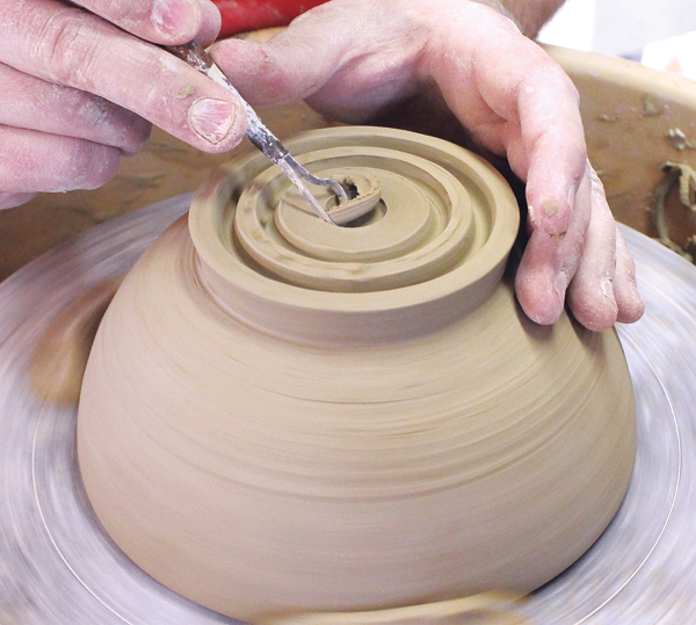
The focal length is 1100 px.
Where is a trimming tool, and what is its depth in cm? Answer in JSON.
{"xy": [261, 130], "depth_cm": 30.6}
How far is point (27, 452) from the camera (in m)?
0.335
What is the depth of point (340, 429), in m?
0.271
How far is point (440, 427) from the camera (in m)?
0.272
